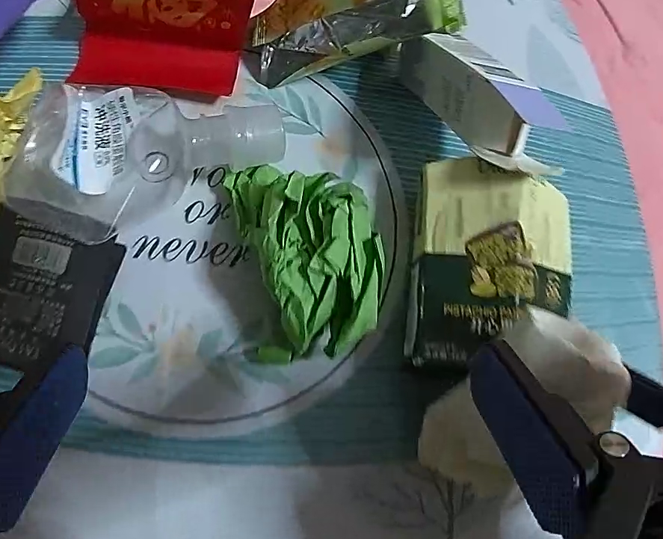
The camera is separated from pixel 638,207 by 29.1 centimetres.
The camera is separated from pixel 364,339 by 20.8 centimetres.
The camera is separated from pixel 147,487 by 16.6 centimetres.
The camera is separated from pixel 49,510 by 15.0 centimetres.
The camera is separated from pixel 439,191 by 20.2 centimetres.
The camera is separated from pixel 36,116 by 15.1 centimetres.
